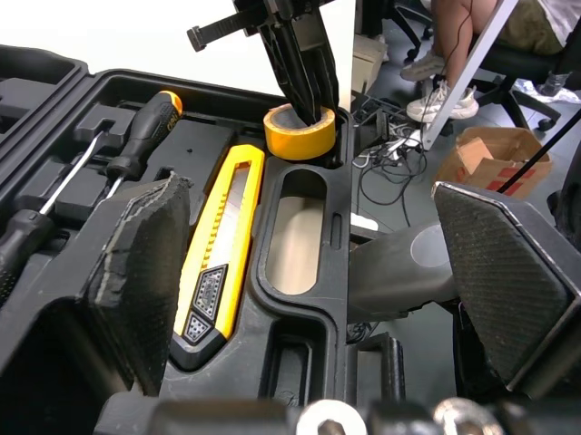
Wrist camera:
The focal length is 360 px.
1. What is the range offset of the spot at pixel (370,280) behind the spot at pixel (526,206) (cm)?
36.7
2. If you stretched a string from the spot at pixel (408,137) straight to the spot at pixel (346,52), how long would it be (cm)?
105.2
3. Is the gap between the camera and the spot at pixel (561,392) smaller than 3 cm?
no
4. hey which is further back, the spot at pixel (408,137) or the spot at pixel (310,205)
spot at pixel (408,137)
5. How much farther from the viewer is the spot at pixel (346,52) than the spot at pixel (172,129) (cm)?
15.4
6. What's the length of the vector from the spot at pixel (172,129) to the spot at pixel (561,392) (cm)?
23.1
